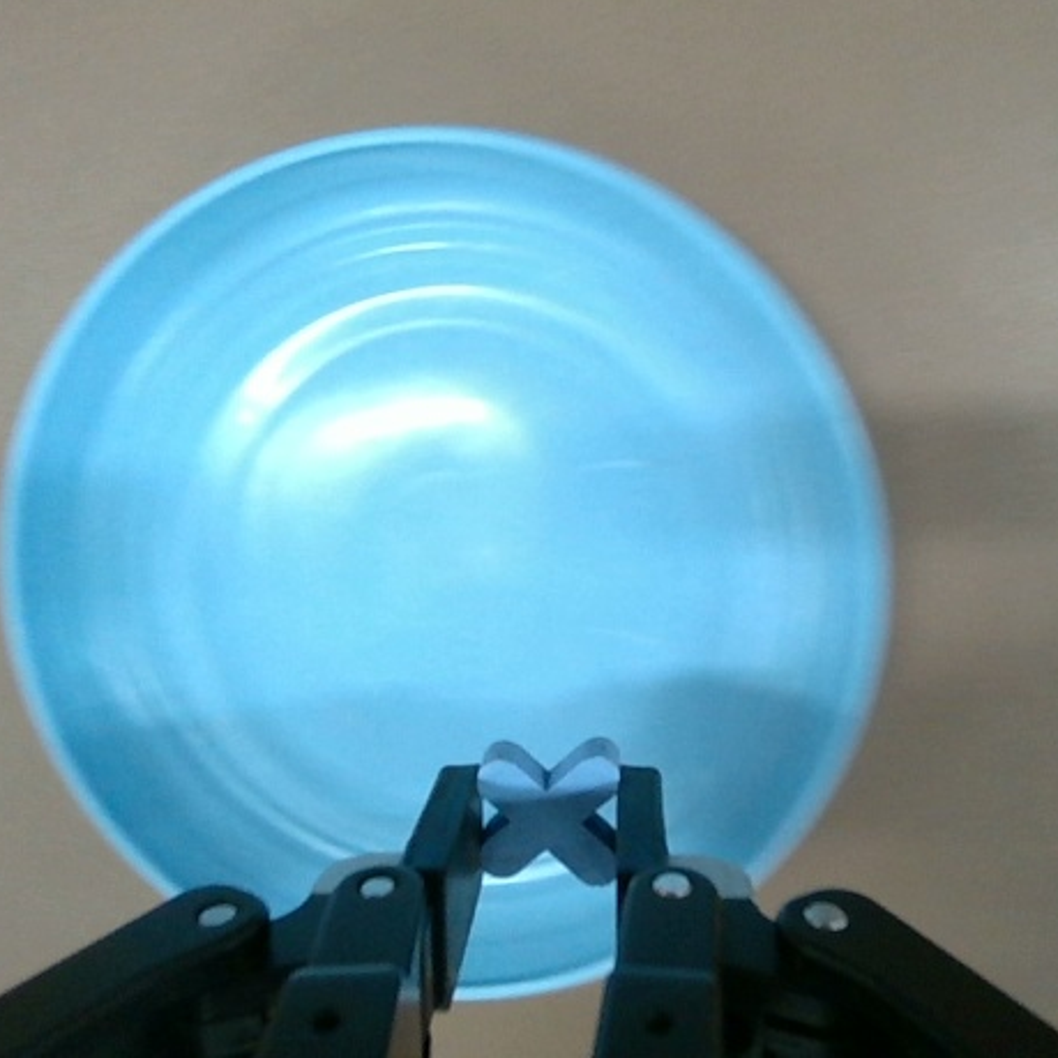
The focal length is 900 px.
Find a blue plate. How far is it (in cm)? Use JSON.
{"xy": [434, 448], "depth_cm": 21.8}
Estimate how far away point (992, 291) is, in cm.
21.1
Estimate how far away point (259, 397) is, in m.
0.22
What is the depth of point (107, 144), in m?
0.22
